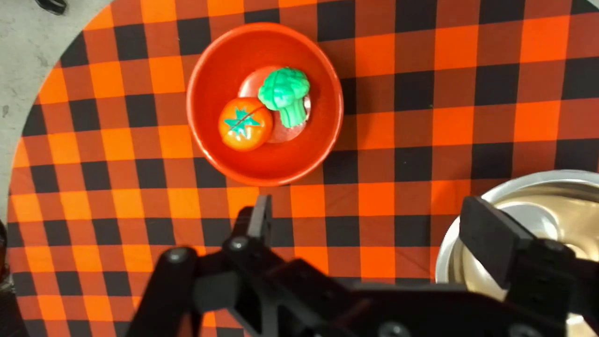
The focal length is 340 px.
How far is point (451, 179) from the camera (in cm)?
38.3
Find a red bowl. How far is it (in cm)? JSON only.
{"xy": [259, 46], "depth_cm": 37.8}
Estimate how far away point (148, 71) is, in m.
0.43
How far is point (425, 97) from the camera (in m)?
0.37
